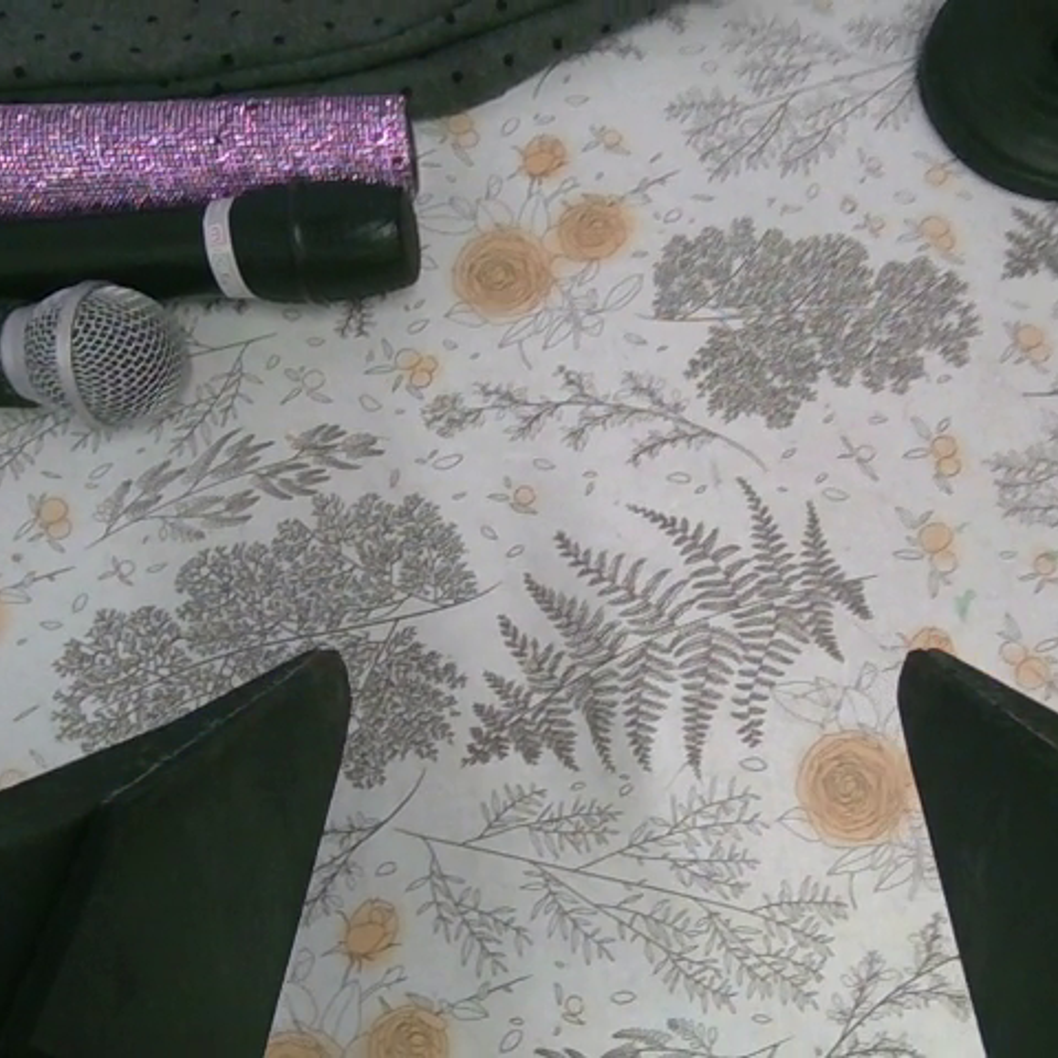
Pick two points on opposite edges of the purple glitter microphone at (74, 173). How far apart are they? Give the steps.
Real size ≈ 3.9 cm
Opposite edges: (74, 103), (75, 213)
Apparent size = √((75 - 74)² + (213 - 103)²) = 110 px
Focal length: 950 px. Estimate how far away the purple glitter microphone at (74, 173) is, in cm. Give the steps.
Depth = focal length · real size / apparent size = 950 · 3.9 / 110 = 33.7 cm
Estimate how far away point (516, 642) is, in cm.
34.5
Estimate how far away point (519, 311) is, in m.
0.376
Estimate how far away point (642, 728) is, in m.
0.340
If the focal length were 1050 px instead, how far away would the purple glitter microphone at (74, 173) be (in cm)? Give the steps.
Depth = focal length · real size / apparent size = 1050 · 3.9 / 110 = 37.2 cm
